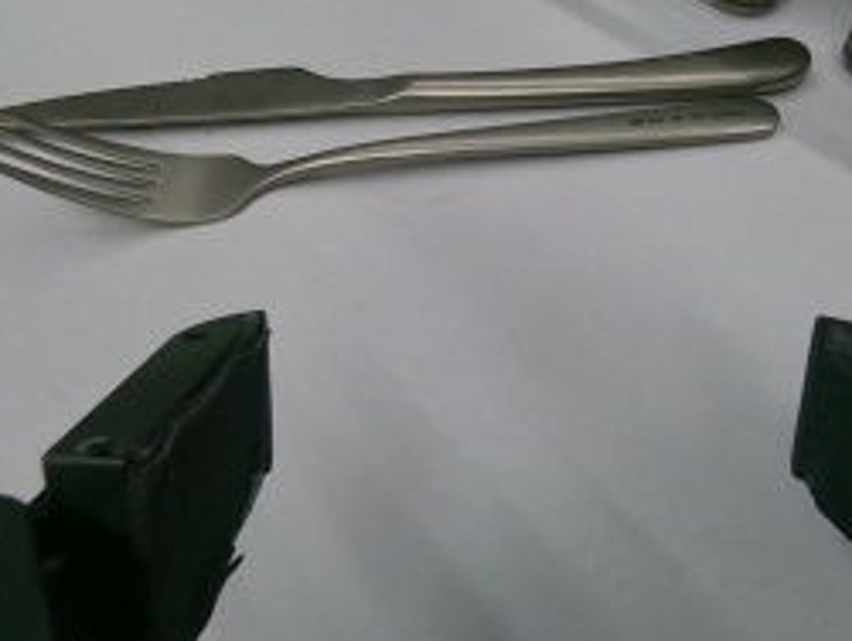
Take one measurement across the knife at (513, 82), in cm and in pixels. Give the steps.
Real size: about 21.2 cm
Edges: (22, 112), (804, 65)
Size in pixels = sqrt((804 - 22)^2 + (112 - 65)^2) = 783 px
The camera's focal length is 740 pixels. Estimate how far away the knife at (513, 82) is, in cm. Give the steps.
Depth = focal length * real size / size in pixels = 740 * 21.2 / 783 = 20.0 cm
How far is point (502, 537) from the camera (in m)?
0.130
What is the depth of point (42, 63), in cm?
22.6
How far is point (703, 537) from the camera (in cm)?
12.8
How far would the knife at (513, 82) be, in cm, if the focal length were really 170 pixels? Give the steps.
Depth = focal length * real size / size in pixels = 170 * 21.2 / 783 = 4.6 cm
